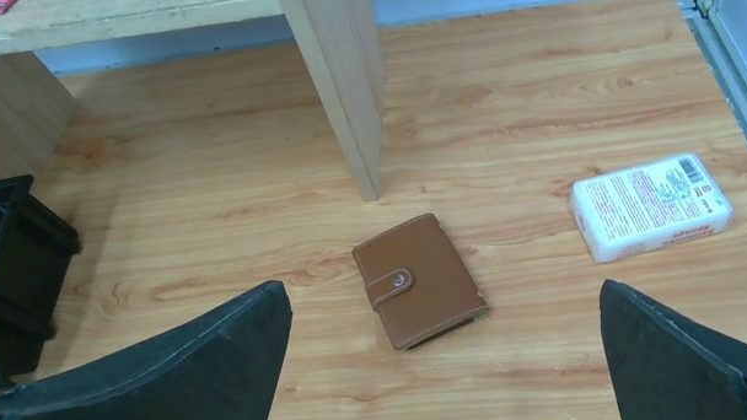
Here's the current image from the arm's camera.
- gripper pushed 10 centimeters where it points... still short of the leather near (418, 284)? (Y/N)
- Y
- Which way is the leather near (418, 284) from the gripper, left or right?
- Left for the leather near (418, 284).
